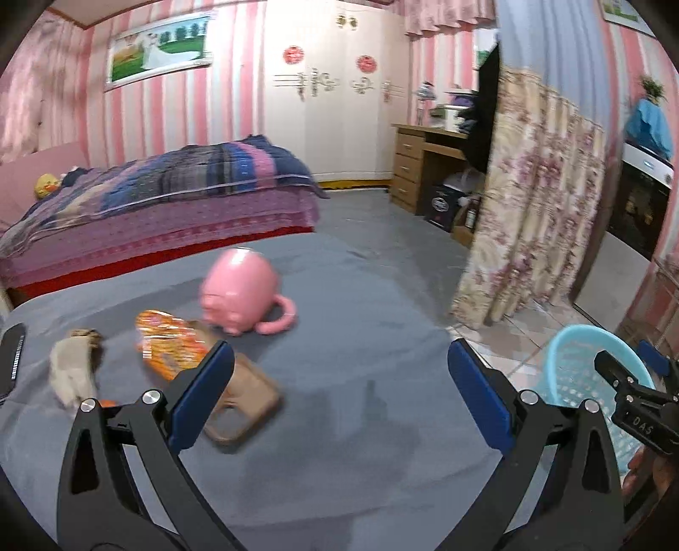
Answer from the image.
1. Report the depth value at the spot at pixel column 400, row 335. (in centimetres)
Roughly 26.8 centimetres.
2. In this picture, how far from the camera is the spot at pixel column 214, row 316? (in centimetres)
Roughly 24.1 centimetres.
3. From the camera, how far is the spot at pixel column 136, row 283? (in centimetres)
Roughly 30.8 centimetres.
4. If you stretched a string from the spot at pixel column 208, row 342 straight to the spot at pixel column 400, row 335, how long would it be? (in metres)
Roughly 0.205 metres.
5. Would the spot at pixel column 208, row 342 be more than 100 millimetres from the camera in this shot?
Yes.
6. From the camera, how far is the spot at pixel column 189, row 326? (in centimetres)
Roughly 25.7 centimetres.
